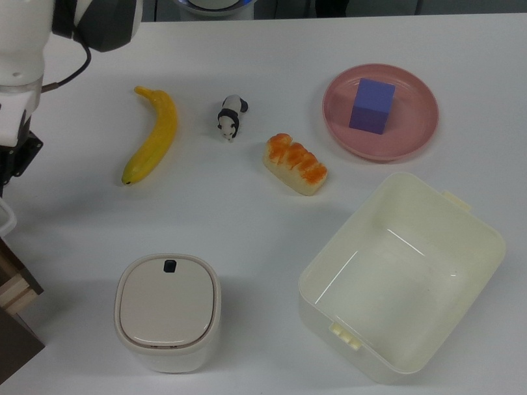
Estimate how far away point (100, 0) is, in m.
0.615
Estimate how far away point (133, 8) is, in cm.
63.4
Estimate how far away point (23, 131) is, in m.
0.667
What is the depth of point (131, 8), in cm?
63.2
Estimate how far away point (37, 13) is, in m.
0.545
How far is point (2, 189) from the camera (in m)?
0.761
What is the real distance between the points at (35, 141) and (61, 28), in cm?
16.7
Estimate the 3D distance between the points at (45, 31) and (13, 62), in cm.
4.3
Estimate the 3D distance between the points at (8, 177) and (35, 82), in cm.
18.4
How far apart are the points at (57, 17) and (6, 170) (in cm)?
21.1
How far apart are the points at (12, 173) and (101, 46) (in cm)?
22.1
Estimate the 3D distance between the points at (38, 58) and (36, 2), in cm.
7.0
